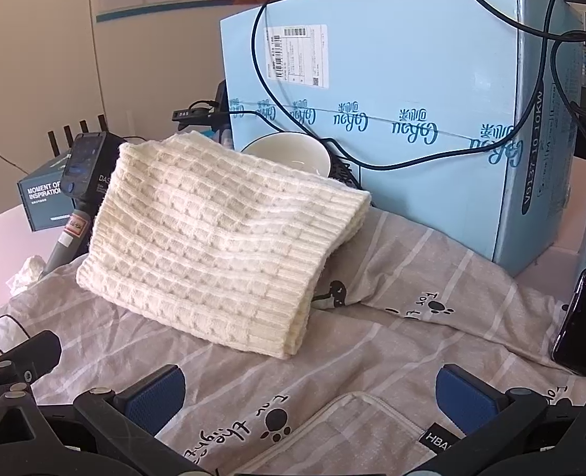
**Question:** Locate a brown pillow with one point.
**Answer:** not in view

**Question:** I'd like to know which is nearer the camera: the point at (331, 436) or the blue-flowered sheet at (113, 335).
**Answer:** not visible

